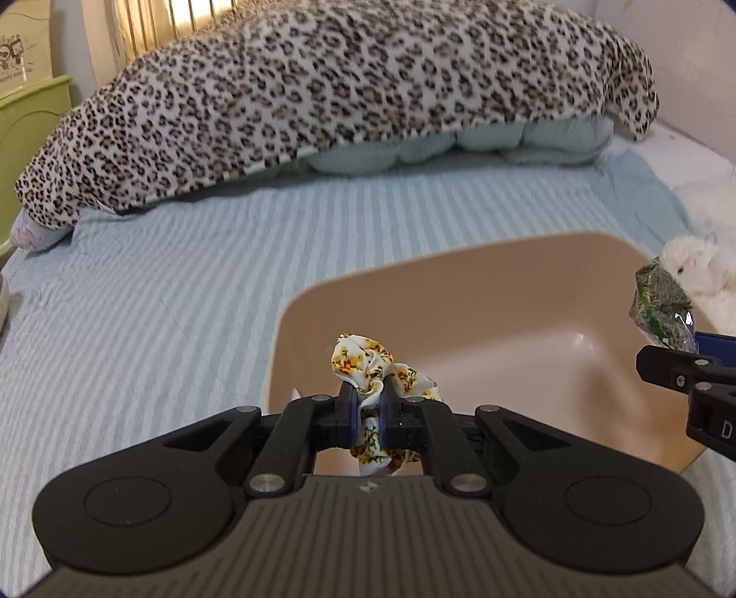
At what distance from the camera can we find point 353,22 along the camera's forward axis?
0.453 metres

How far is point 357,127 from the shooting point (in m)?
0.548

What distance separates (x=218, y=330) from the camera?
0.362m

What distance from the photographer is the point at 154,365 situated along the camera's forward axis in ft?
1.070

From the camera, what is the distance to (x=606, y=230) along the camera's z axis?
1.486ft

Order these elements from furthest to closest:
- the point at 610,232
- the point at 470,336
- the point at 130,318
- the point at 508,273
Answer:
the point at 610,232
the point at 130,318
the point at 470,336
the point at 508,273

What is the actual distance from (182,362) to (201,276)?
0.151 m

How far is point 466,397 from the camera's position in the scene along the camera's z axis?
0.289m

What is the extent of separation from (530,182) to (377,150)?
293 millimetres

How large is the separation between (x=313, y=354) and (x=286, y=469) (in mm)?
191

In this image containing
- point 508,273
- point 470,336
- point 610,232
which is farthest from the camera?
point 610,232

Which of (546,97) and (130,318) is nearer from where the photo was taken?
(130,318)

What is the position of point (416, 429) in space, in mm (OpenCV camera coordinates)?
(14, 38, 95)

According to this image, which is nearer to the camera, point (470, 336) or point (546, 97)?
point (470, 336)

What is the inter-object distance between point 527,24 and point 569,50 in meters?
0.093

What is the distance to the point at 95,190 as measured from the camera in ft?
1.789

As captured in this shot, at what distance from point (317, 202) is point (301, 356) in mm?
374

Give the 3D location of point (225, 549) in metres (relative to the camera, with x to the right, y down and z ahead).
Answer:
(-0.023, 0.040, 0.041)

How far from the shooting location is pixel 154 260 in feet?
1.595

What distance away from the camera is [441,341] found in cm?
30.2

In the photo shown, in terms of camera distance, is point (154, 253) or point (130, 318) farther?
point (154, 253)

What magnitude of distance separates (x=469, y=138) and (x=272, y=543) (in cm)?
72.9

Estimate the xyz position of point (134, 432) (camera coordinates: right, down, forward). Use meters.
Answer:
(-0.235, 0.131, 0.266)
